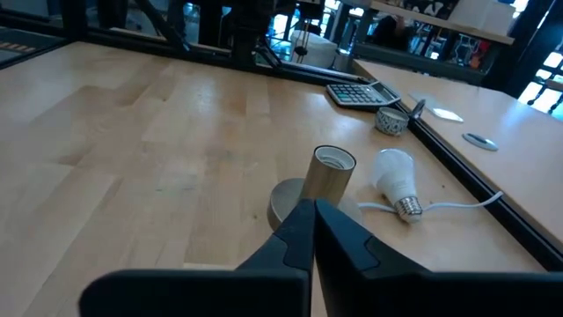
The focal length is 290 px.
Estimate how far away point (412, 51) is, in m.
2.587
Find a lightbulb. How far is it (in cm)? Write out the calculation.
Position in the image: (393, 164)
Endpoints: (388, 148), (401, 218)
Apparent size = sqrt((401 - 388)^2 + (218 - 148)^2) = 71 px
Physical size ≈ 8.9 cm
Depth = focal length * physical size / apparent size = 290 * 8.9 / 71 = 36.4 cm
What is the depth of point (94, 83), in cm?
47.3
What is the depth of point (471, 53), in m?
2.508
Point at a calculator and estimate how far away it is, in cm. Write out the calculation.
Position in the image: (358, 97)
Endpoints: (333, 99), (398, 94)
Apparent size = sqrt((398 - 333)^2 + (99 - 94)^2) = 65 px
Physical size ≈ 15.1 cm
Depth = focal length * physical size / apparent size = 290 * 15.1 / 65 = 67.4 cm
